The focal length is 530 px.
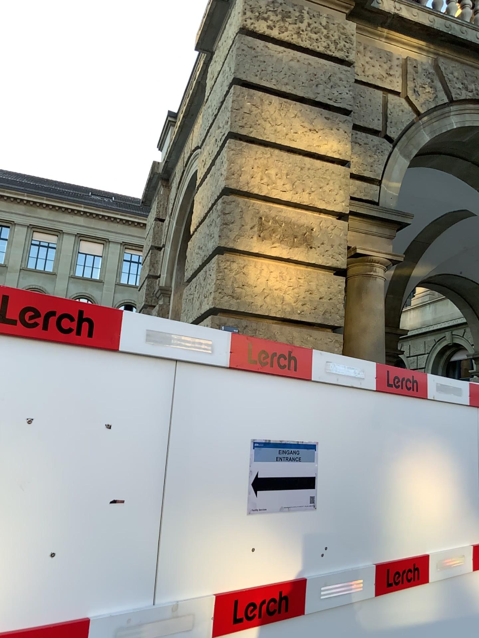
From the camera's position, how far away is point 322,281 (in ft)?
14.6

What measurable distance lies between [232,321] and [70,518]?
2586mm

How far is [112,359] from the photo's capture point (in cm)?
186

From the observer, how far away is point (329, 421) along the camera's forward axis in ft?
8.38

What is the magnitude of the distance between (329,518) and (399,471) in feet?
2.04

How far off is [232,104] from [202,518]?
3.66 m

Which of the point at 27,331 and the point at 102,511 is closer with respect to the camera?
the point at 27,331

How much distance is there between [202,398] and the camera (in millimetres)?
2088

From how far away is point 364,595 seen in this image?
2.58 m

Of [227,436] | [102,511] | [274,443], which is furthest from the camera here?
[274,443]

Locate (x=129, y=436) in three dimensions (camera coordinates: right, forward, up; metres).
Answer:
(-0.38, 1.86, -0.44)

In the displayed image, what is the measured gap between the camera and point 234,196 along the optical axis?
4430 mm

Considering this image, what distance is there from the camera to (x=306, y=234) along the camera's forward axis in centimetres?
449

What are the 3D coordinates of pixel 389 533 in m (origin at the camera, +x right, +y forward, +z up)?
(0.79, 2.80, -1.17)

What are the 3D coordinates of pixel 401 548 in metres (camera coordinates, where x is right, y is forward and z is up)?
(0.88, 2.85, -1.27)

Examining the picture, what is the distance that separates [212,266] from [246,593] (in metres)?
2.64

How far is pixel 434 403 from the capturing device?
3.20 m

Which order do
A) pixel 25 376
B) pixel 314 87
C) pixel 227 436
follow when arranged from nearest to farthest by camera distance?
pixel 25 376, pixel 227 436, pixel 314 87

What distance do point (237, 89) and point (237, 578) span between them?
3915mm

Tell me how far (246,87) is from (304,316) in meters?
2.08

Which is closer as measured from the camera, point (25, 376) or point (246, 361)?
point (25, 376)

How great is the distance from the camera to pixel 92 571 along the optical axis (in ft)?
5.62

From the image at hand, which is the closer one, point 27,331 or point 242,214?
point 27,331
